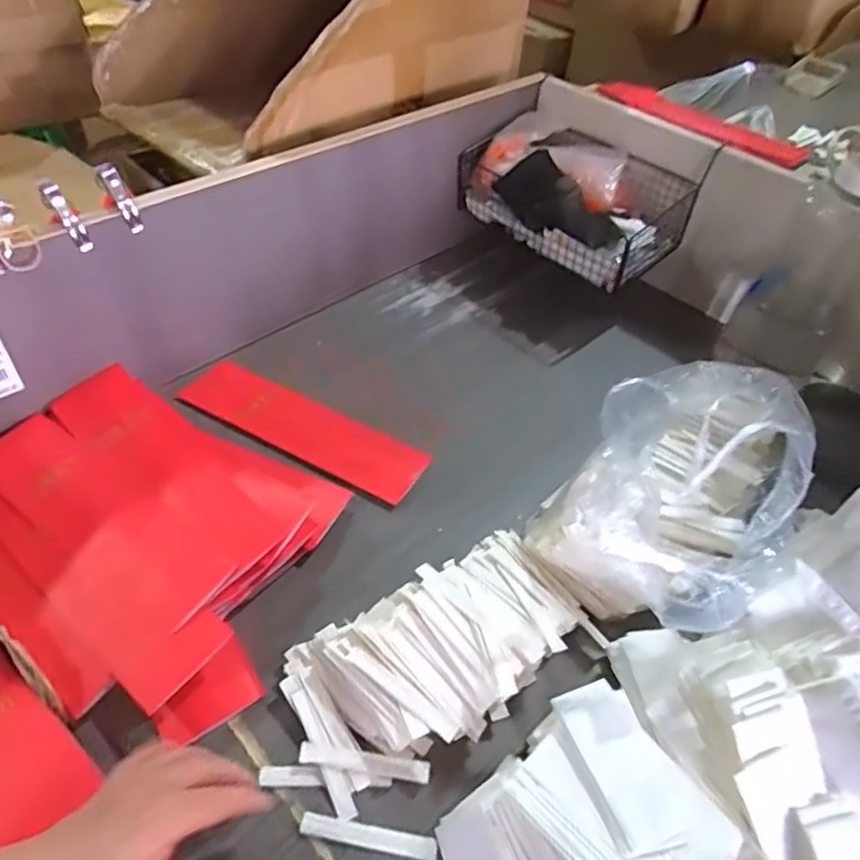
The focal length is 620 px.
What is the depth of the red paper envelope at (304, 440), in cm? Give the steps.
Endpoints: (197, 375), (415, 483)
Actual size ≈ 25.8 cm
Size in pixels = √((415 - 197)² + (483 - 375)²) = 243 px
Depth = focal length · actual size / size in pixels = 620 · 25.8 / 243 = 65.8 cm
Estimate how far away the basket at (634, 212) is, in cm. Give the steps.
Endpoints: (457, 168), (685, 232)
Actual size ≈ 30.9 cm
Size in pixels = √((685 - 457)² + (232 - 168)²) = 237 px
Depth = focal length · actual size / size in pixels = 620 · 30.9 / 237 = 80.8 cm
